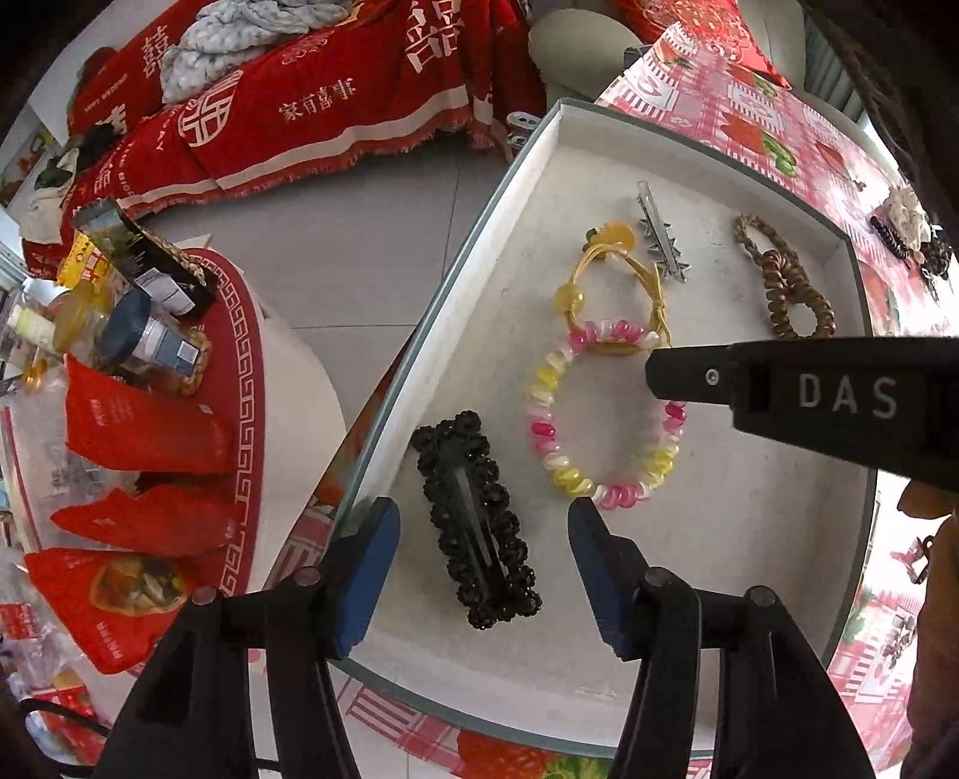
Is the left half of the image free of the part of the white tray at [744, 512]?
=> yes
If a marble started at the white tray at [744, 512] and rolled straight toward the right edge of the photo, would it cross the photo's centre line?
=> no
